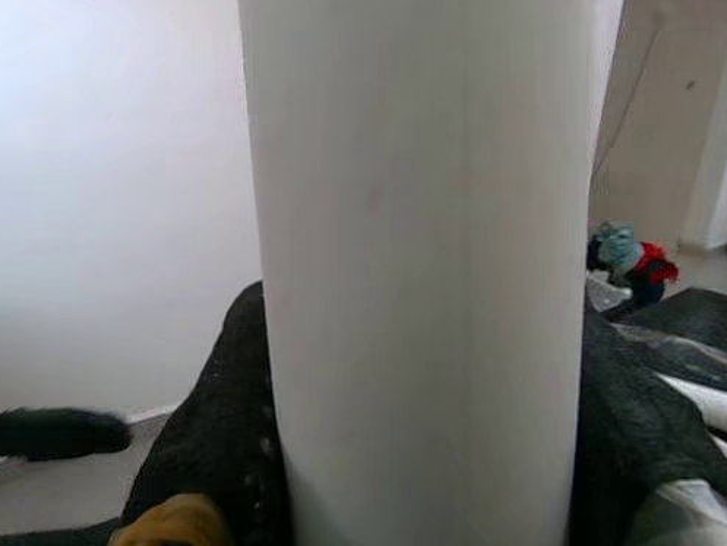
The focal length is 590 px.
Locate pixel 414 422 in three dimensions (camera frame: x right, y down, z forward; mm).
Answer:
(5, 14, 55)

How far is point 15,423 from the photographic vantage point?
10.03 inches

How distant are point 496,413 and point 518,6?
0.144 ft

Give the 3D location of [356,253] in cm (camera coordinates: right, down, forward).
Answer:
(-0.1, -0.2, 5.7)

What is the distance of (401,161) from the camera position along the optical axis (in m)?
0.061

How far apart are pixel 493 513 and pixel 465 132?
0.128ft

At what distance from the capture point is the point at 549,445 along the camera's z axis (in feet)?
0.193

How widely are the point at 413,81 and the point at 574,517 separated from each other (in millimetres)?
50

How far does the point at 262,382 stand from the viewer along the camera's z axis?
0.066m

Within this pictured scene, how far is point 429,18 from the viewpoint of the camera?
62 mm

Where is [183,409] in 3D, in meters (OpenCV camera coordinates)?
(-0.020, 0.015, 0.065)

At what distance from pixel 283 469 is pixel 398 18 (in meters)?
0.049

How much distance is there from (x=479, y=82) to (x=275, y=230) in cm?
2.7

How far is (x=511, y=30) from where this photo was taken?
0.065m

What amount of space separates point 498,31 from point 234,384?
0.159 ft

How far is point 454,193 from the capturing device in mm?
61

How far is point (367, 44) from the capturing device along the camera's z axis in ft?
0.202

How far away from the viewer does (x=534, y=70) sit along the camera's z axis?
6.7 cm
